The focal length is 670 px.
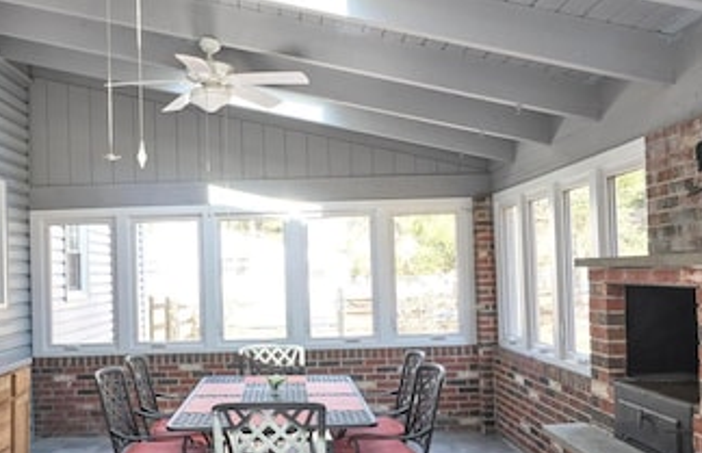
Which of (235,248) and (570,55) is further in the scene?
(235,248)

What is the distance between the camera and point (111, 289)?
259 inches

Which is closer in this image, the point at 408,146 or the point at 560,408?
the point at 560,408

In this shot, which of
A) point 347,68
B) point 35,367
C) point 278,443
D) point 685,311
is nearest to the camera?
point 278,443

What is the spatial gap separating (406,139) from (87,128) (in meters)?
3.16

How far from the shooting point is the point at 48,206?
6.52 metres

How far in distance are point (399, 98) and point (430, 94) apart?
23 centimetres

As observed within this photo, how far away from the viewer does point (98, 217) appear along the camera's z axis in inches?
260

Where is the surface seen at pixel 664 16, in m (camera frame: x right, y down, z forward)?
(1.50, -1.01, 3.70)

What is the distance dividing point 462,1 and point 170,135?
375 cm

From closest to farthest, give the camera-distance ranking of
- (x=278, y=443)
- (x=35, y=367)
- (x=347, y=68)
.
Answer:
(x=278, y=443) → (x=347, y=68) → (x=35, y=367)

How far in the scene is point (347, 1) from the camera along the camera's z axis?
375 centimetres

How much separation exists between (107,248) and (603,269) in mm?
4845

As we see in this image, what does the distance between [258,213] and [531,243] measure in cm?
257

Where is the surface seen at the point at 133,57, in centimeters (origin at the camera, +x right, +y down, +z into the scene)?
(-169, -130, 520)

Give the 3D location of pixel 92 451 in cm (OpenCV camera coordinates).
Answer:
(-237, 206, 572)

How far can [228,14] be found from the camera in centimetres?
447

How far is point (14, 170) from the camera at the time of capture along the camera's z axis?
612 cm

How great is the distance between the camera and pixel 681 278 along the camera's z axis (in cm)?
291

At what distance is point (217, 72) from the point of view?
4.04 m

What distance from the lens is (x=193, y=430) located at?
3.42 meters

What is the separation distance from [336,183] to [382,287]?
44.4 inches

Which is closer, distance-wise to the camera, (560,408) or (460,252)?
(560,408)
